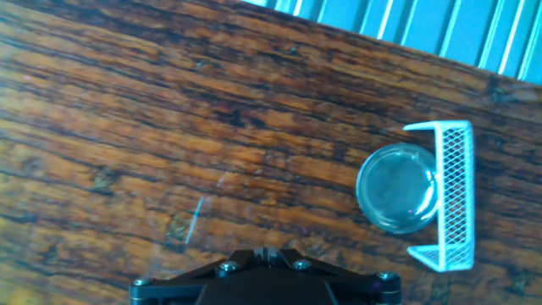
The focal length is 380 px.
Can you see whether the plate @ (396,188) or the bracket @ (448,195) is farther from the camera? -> the plate
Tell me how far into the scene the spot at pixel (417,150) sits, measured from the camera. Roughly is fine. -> 345 millimeters
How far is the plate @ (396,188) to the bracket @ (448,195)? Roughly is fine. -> 57 millimeters
